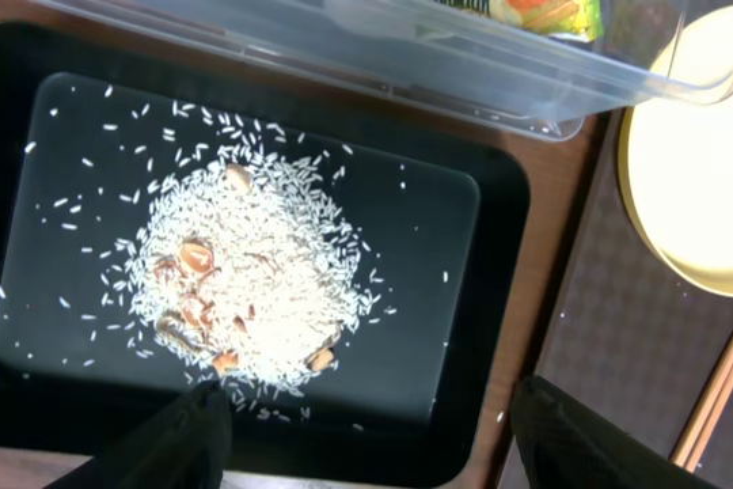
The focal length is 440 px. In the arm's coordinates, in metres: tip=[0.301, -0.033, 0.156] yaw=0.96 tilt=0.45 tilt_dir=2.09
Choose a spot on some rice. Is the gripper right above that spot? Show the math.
Rice: pixel (249, 277)
Going straight down, the gripper lands at: (307, 289)
Error right in the picture ≈ -0.033 m
Error up in the picture ≈ 0.006 m
Picture right, in the arm's axes = (cos(yaw), sin(yaw)) = (cos(0.96), sin(0.96)) = (0.574, 0.819)
Picture up, in the arm's axes = (-sin(yaw), cos(yaw)) = (-0.819, 0.574)
Move = error right × picture right + error up × picture up = -0.033 × (0.574, 0.819) + 0.006 × (-0.819, 0.574) = (-0.024, -0.024) m
Target = tip + move = (0.301, -0.033) + (-0.024, -0.024) = (0.277, -0.057) m
Length of the move = √((-0.024)² + (-0.024)²) = 0.034 m
Lined up (within 0.02 m)? 0.034 ≥ 0.02, so no
